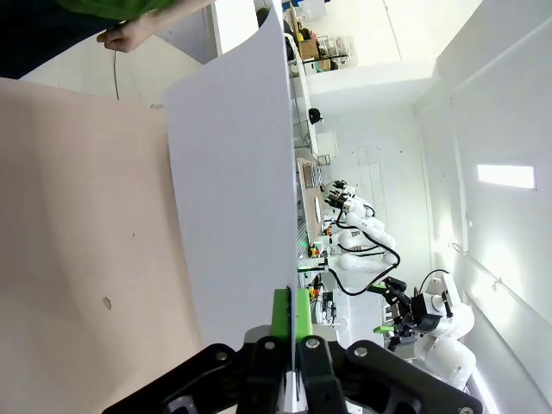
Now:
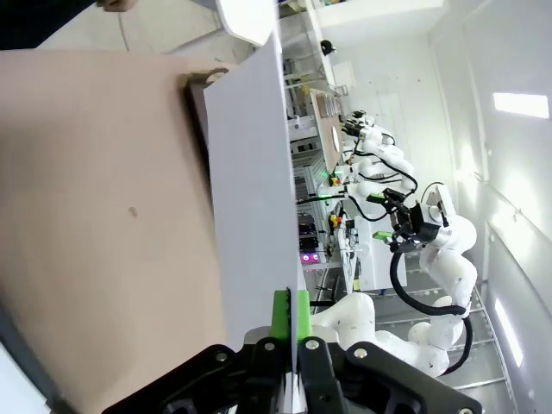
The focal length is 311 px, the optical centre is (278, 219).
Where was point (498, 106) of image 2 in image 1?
[481, 177]
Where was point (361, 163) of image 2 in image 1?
[341, 234]
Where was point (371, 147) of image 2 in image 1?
[354, 221]
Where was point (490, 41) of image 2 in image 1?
[476, 112]
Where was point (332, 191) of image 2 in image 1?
[311, 262]
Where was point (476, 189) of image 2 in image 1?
[454, 259]
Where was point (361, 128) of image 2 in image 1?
[345, 200]
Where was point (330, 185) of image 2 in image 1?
[309, 255]
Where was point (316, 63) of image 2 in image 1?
[302, 130]
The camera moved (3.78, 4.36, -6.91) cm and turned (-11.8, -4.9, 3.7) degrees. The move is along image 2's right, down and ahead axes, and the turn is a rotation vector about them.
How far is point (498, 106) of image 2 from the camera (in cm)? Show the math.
Match in image 1: (481, 177)
Lens distortion: too large to triangulate
Estimated depth ≈ 249.0 cm
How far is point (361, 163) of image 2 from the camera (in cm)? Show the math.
Match in image 1: (341, 234)
Lens distortion: small
With the camera's turn undone = (341, 234) rotated by (11.8, 4.9, -3.7) degrees = (369, 164)
Disparity in x = 369 − 361 = 8 px, too small to triangulate
Estimated depth ≈ 290.4 cm
